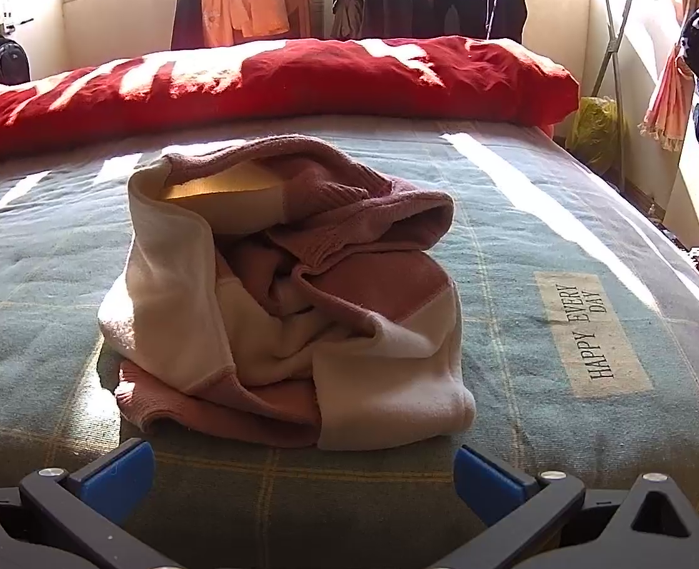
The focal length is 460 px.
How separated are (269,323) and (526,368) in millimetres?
189

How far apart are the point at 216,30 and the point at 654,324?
1.980 metres

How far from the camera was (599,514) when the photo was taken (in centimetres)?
7.3

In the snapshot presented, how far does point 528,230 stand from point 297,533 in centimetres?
41.0

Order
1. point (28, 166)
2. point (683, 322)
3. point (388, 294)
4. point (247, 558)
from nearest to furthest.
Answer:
point (247, 558), point (388, 294), point (683, 322), point (28, 166)

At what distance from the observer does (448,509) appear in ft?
0.807

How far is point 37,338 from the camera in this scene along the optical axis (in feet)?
1.099

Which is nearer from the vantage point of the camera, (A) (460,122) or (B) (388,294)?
(B) (388,294)

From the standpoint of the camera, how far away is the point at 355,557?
240 millimetres

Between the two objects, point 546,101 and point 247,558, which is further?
point 546,101

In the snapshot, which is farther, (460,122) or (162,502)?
(460,122)

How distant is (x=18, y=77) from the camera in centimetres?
157.0

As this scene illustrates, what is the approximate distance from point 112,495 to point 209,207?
0.745 feet

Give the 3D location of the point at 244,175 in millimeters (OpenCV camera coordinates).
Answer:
(-68, -73, 296)

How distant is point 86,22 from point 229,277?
285.1 centimetres

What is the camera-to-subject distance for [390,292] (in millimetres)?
310

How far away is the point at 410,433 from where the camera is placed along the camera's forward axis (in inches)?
10.11

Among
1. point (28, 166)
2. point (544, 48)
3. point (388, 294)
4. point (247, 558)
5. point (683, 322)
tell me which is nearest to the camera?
point (247, 558)

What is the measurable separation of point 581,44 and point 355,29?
1511mm

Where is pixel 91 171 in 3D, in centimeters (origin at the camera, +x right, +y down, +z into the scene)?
(-45.3, -21.6, 72.3)

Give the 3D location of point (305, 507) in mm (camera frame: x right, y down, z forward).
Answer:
(-24, 129, 247)

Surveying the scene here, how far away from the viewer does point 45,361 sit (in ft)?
1.020

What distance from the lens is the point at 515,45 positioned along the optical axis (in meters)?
0.983
